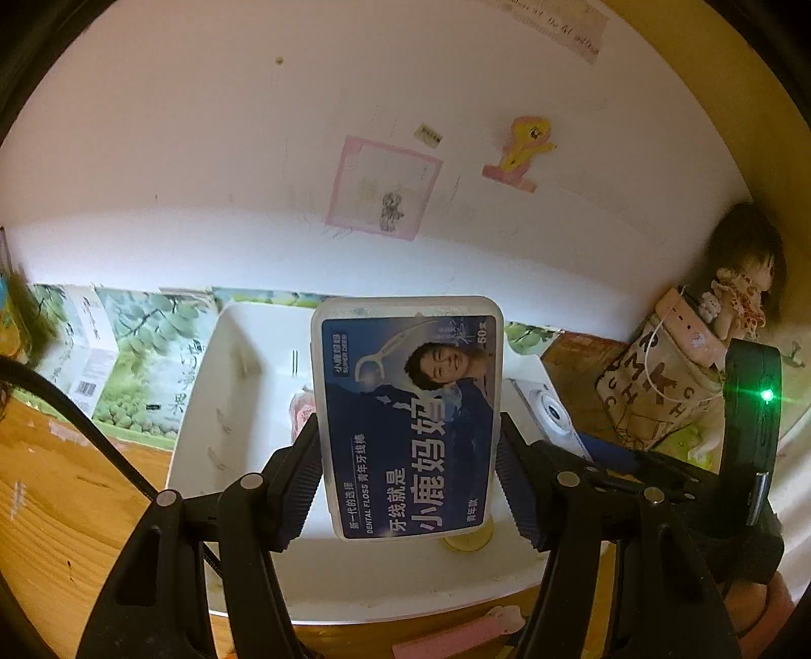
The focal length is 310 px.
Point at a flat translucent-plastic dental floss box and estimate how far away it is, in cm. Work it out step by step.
Position in the image: (408, 415)
Edges: (318, 420), (499, 417)
Apparent size = √((499 - 318)² + (420 - 417)²) = 181 px
True size ≈ 5.8 cm
Depth = focal length · true size / apparent size = 310 · 5.8 / 181 = 9.9 cm
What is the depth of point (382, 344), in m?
0.09
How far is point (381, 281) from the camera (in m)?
0.26
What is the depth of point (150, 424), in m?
0.22
